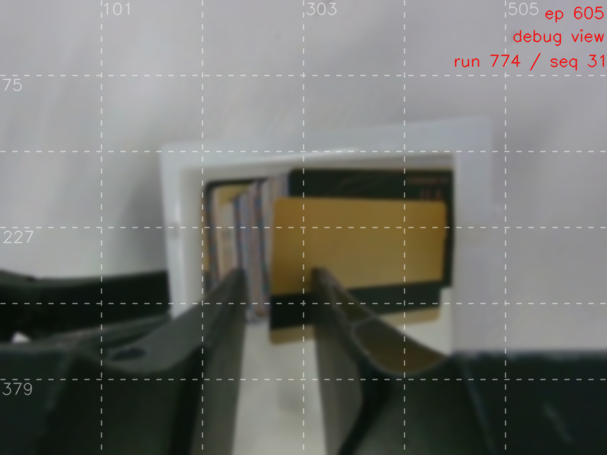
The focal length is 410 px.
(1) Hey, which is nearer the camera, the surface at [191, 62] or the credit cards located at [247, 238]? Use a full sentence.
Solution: Of the surface at [191, 62] and the credit cards located at [247, 238], the one in front from the camera's view is the credit cards located at [247, 238].
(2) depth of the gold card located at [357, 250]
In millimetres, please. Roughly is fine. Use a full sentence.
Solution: Along the camera's viewing axis, the gold card located at [357, 250] is 155mm out.
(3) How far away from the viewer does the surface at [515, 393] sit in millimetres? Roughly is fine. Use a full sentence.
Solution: Judging by eye, the surface at [515, 393] is 32mm from the camera.
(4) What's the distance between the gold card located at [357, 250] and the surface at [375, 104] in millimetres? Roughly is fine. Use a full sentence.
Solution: Between the gold card located at [357, 250] and the surface at [375, 104], the distance is 86mm.
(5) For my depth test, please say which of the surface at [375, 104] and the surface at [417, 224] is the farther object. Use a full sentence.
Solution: Between the surface at [375, 104] and the surface at [417, 224], the one lying at greater depth is the surface at [375, 104].
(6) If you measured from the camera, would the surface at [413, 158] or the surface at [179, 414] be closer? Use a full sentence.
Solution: When the surface at [413, 158] and the surface at [179, 414] are compared by distance to the camera, the closer is the surface at [179, 414].
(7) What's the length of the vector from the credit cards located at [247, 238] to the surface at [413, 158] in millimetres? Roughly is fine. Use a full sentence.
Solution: The distance of the credit cards located at [247, 238] from the surface at [413, 158] is about 69mm.
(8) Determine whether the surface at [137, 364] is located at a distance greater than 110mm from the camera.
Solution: no
